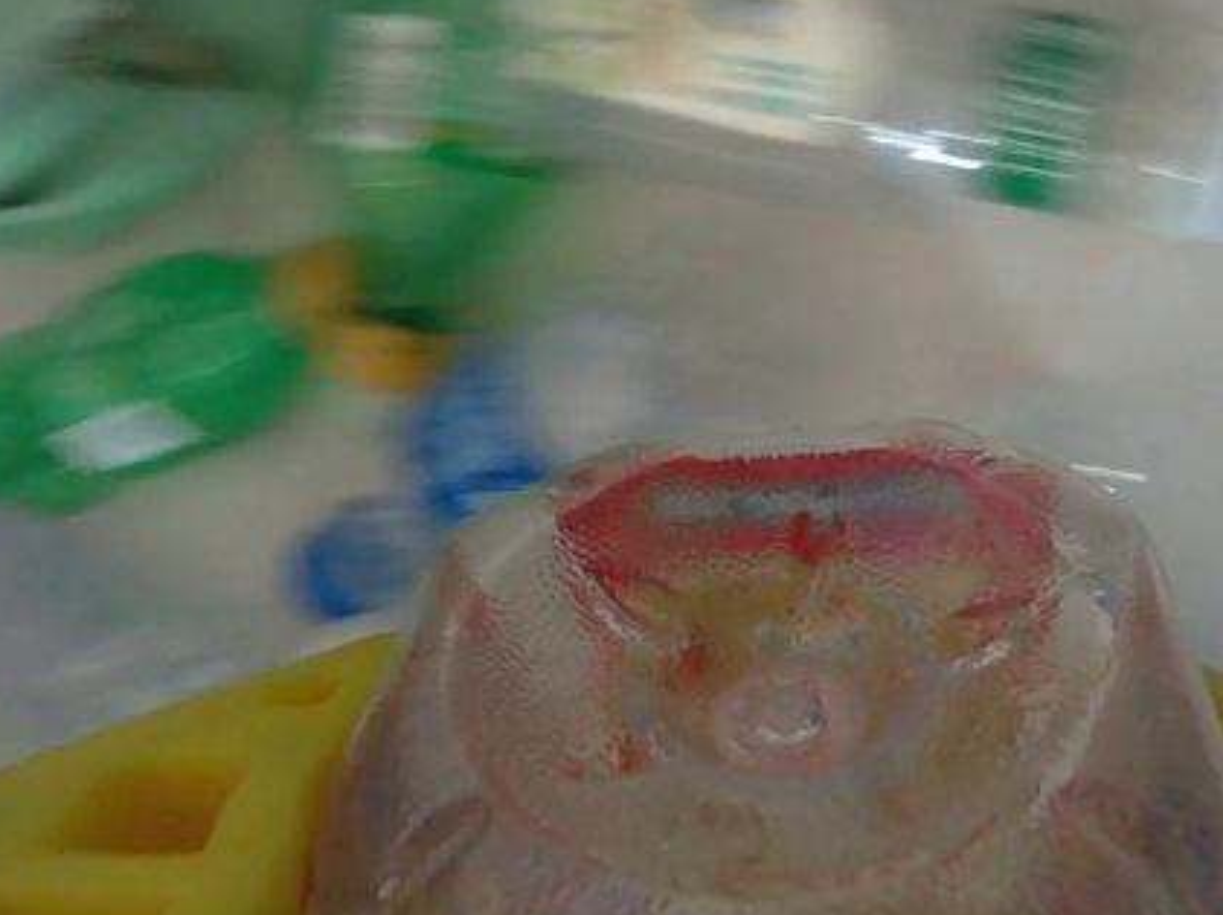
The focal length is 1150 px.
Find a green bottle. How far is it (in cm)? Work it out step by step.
Pixel: (175, 355)
Edges: (76, 304), (151, 471)
Apparent span = sqrt((151 - 76)^2 + (471 - 304)^2) = 183 px
Physical span: about 5.3 cm
Depth = focal length * physical span / apparent span = 1150 * 5.3 / 183 = 33.3 cm
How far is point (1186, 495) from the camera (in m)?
0.241
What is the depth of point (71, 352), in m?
0.323
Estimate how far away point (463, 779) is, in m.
0.060
